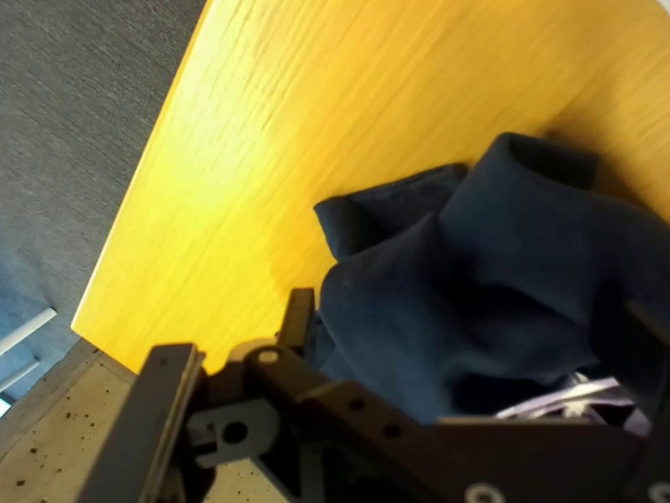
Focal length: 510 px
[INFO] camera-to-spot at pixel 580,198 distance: 14.7 cm.
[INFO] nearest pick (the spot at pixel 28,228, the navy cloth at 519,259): The navy cloth at 519,259.
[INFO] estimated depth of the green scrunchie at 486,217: No green scrunchie in view.
